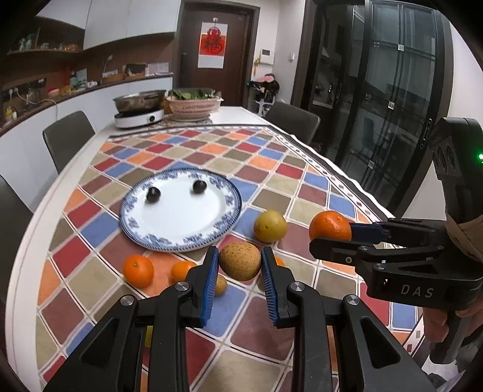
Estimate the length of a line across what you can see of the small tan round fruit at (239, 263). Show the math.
Actual span ~ 2.5 cm
Opposite edges: (239, 241), (239, 280)
Apparent span = 280 - 241 = 39 px
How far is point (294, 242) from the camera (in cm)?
28.1
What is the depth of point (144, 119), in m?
0.647
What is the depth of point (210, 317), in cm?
18.1
